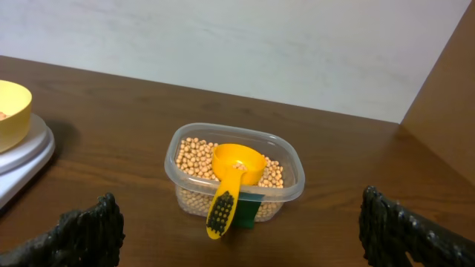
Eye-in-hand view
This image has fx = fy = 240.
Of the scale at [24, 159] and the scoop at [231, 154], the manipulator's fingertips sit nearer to the scoop.
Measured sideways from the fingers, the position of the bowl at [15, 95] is 268 mm left.
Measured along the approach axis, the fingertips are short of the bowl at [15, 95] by 209 mm.
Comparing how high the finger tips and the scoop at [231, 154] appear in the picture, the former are lower.
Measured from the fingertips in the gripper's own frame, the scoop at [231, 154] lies 6 mm left, 85 mm down and 201 mm forward.
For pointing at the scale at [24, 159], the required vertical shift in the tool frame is down.
